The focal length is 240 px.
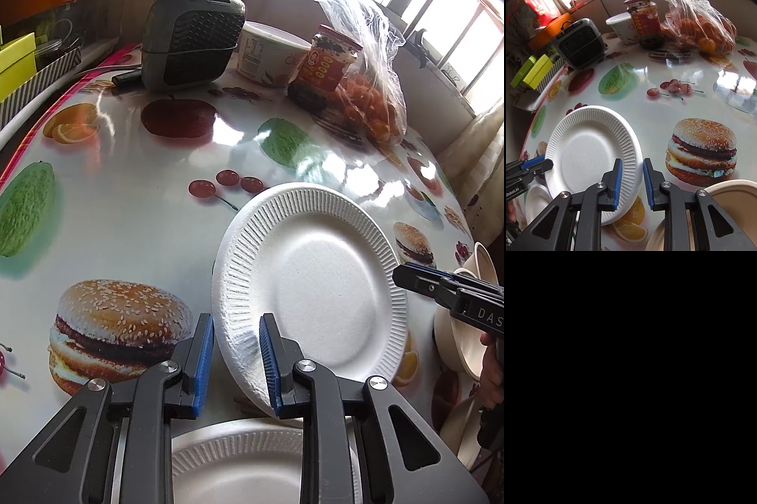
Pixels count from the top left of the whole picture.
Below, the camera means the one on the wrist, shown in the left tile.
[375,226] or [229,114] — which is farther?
[229,114]

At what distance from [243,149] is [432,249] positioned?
276 millimetres

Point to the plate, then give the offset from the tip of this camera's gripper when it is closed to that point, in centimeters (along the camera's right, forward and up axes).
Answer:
(313, 279), offset (5.4, 3.7, 2.0)

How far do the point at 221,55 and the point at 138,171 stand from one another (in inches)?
7.19

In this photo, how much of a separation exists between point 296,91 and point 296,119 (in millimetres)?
63

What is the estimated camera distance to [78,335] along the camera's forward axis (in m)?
0.108

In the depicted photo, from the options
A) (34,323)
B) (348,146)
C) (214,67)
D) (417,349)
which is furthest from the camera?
(348,146)

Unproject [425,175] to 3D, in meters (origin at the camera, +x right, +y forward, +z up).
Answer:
(0.347, 0.364, 0.154)

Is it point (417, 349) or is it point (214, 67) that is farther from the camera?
point (214, 67)

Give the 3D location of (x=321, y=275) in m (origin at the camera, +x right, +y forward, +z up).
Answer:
(0.051, 0.170, -0.017)

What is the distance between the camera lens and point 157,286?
137mm

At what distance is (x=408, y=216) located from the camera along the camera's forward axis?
0.266 metres

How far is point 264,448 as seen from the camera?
104 millimetres

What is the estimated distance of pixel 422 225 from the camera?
0.274 m

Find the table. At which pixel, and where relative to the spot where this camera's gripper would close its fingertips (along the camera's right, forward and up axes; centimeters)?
[142, 201], offset (-6.8, 2.8, 7.7)

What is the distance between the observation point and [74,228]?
131mm

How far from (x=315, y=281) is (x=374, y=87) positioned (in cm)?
34.4

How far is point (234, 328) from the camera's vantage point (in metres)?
0.120

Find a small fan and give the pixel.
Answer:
(192, 39)

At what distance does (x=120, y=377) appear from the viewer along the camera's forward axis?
10.7 cm
